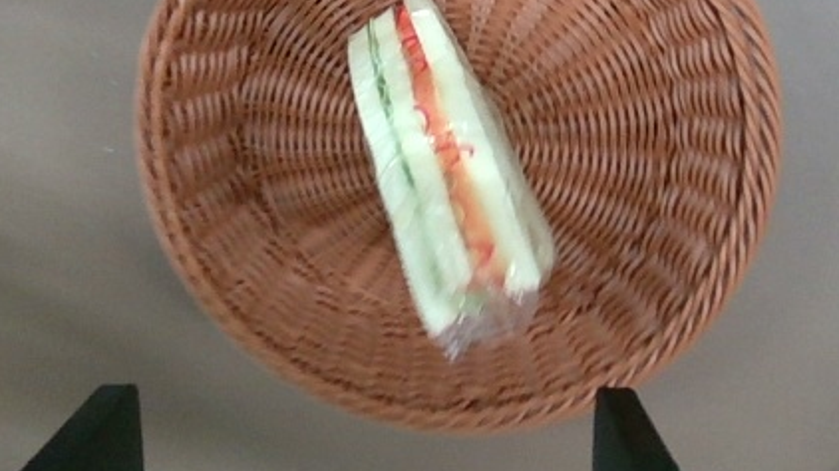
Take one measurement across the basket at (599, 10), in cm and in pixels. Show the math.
Actual size ≈ 28.7 cm
Edges: (140, 122), (778, 122)
Apparent size = 778 − 140 = 638 px
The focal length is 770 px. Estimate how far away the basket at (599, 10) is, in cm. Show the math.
Depth = focal length × actual size ÷ apparent size = 770 × 28.7 ÷ 638 = 34.6 cm
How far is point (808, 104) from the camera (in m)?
0.385
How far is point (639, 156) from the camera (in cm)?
38.6
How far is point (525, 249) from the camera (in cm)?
29.3
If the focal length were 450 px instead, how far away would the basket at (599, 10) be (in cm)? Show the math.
Depth = focal length × actual size ÷ apparent size = 450 × 28.7 ÷ 638 = 20.2 cm
